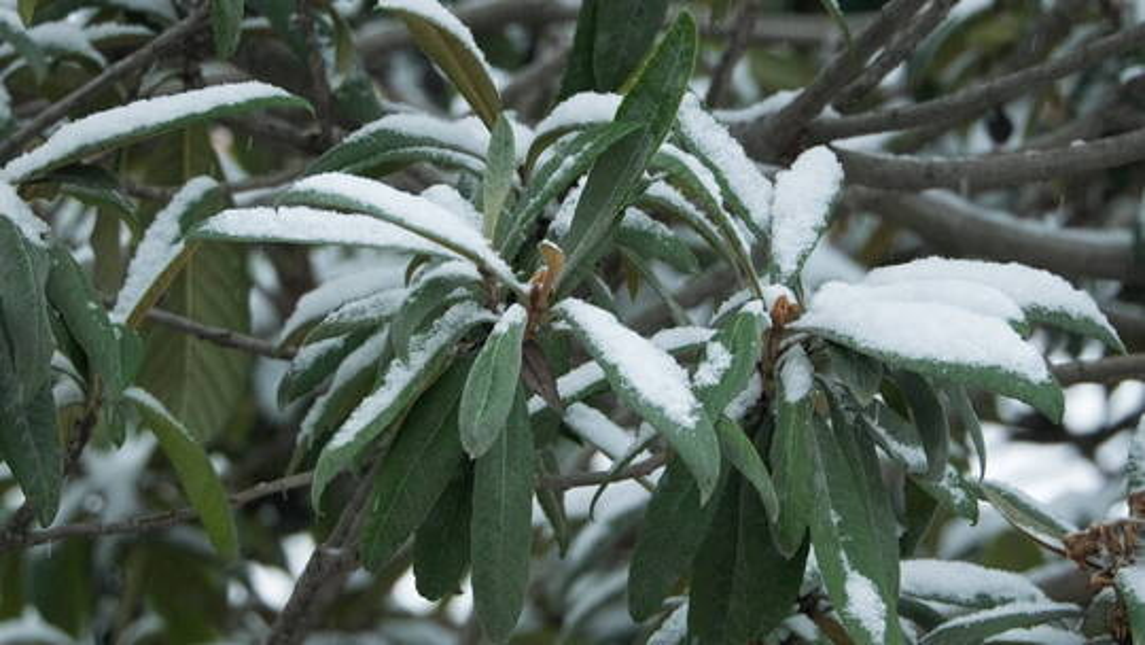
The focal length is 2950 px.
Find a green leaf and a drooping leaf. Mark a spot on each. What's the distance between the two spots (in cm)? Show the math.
Green leaf: at (635, 145), depth ≈ 170.4 cm
Drooping leaf: at (414, 469), depth ≈ 176.0 cm
Difference in the image plane ≈ 23.0 cm
Depth difference = 176.0 - 170.4 = 5.6 cm
Straight-line distance = √(difference in the image plane² + depth difference²) = √(23.0² + 5.6²) = 23.7 cm
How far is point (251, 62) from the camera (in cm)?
260.6
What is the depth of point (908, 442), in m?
1.826
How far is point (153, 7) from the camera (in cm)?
245.6
